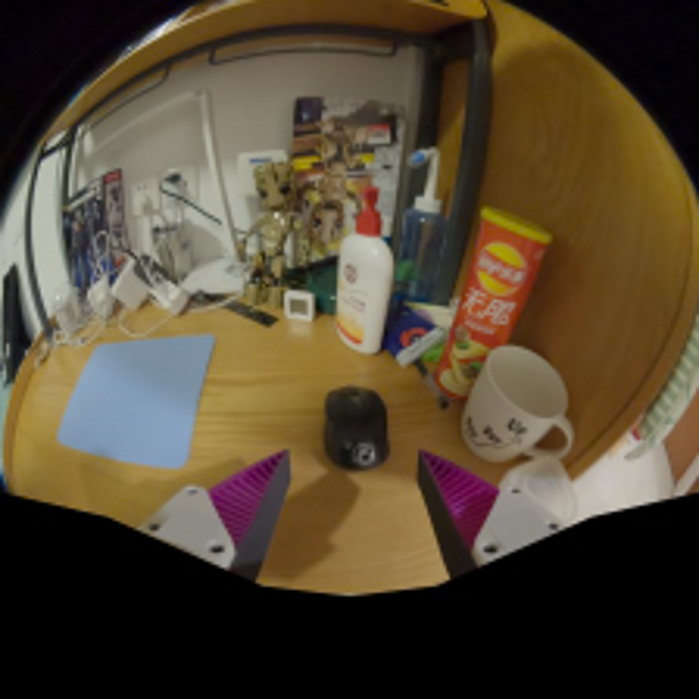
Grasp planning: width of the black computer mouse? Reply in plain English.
The breadth of the black computer mouse is about 5.2 centimeters.
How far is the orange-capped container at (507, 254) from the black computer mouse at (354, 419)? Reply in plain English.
Measured in 3D, the distance from the orange-capped container at (507, 254) to the black computer mouse at (354, 419) is 19.5 centimeters.
